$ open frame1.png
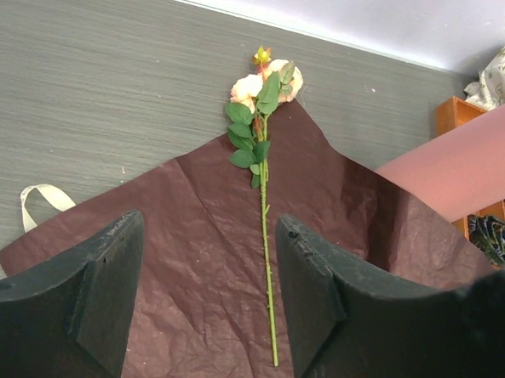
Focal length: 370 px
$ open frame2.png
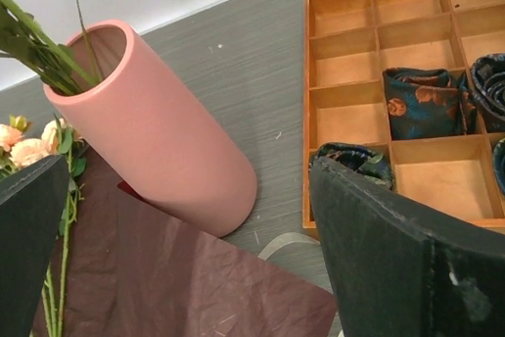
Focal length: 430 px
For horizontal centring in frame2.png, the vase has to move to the right.
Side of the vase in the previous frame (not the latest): right.
